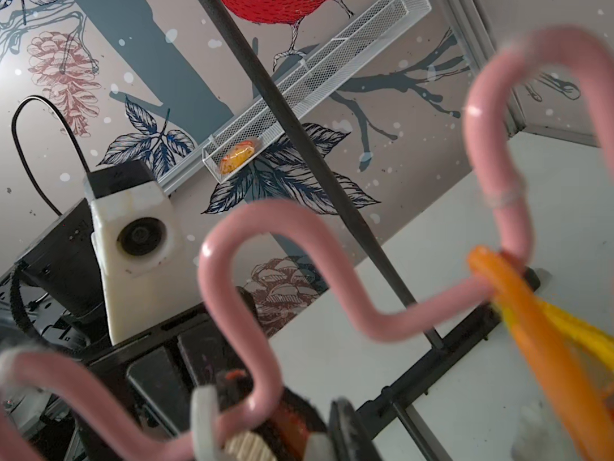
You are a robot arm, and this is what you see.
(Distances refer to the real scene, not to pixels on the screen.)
Measure how far the point at 387,398 and the point at 498,1 are from each other.
64.7 centimeters.
Roughly how much farther back than the point at 387,398 is the point at 150,109?
12.5 centimeters.
depth of the point at 485,177
8.4 centimeters.
Measure how far the point at 485,177 and the point at 51,112 are from each other.
75.7 centimeters.
Estimate the distance between the camera and the point at 51,112.
62.6 centimeters.
depth from camera for the point at 293,92
67.7 centimeters.
For the log: distance between the point at 237,106 and the point at 293,92?
11.4 centimeters.
